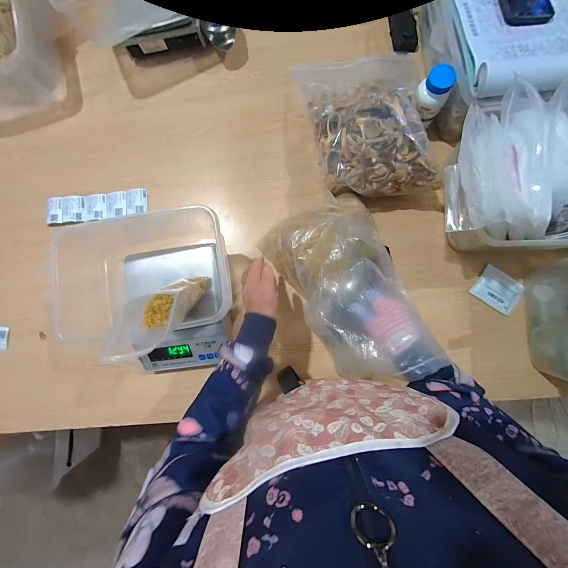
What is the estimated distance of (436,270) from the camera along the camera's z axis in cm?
51.6

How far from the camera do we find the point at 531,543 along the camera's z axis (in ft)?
0.44

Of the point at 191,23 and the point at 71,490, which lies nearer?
the point at 191,23

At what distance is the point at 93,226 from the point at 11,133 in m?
0.46

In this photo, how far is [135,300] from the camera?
1.582 ft

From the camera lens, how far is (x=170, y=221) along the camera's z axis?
510 mm

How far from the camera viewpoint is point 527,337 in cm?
49.8

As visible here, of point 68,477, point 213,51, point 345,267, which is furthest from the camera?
point 68,477

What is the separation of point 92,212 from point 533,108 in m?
0.83

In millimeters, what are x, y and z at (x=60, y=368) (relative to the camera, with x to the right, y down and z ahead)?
(-510, 194, 566)

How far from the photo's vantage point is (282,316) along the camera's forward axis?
537 millimetres

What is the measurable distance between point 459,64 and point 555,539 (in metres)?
0.64

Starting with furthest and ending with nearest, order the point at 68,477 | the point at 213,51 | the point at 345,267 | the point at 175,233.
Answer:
the point at 68,477 > the point at 213,51 > the point at 175,233 > the point at 345,267

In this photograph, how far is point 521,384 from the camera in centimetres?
48.9

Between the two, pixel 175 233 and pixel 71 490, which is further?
pixel 71 490

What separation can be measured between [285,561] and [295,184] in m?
0.56

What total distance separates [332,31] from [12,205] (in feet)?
2.88

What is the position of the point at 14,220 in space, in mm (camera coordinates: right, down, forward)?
(-651, -153, 598)

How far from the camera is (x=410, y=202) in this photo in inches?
21.10

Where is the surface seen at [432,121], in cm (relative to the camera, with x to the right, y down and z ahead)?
(32.5, -35.6, 54.1)

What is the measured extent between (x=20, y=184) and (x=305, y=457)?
0.86 metres

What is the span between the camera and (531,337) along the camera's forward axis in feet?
1.64

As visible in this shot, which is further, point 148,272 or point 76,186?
point 76,186
